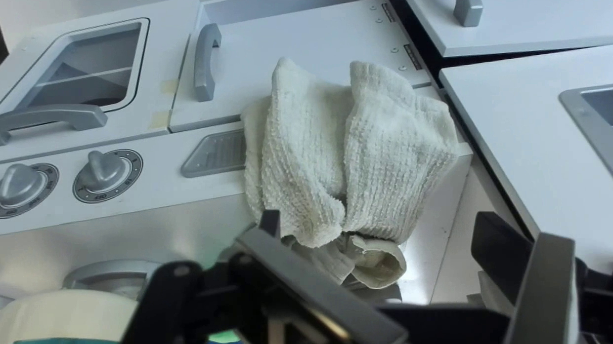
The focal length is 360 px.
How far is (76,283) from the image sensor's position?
0.302m

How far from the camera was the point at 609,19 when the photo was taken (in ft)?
0.984

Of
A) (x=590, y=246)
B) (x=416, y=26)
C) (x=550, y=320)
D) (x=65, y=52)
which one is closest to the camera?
(x=550, y=320)

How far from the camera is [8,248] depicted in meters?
0.288

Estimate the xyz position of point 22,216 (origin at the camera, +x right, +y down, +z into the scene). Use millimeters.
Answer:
(-223, 35, 287)

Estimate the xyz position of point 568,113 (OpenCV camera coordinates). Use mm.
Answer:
(181, -40, 249)

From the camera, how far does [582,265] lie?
4.49 inches

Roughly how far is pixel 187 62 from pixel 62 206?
0.631 ft

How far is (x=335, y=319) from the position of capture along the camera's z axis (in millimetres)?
80

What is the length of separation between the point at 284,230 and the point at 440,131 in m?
0.135

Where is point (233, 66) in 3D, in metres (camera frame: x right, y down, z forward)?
(-0.076, -0.109, 0.375)

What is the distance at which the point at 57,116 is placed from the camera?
341 millimetres

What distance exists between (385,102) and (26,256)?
0.311 m

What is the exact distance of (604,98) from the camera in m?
0.257

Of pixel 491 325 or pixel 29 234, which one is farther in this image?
pixel 29 234

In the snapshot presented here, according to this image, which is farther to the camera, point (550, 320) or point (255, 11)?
point (255, 11)

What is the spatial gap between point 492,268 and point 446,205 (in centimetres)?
15.9

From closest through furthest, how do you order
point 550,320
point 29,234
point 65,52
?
1. point 550,320
2. point 29,234
3. point 65,52

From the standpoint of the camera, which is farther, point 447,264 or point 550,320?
point 447,264

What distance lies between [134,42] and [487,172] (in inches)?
17.86

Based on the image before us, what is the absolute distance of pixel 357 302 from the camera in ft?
0.279

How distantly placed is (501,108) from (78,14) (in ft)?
2.050

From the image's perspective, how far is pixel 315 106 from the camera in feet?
0.932
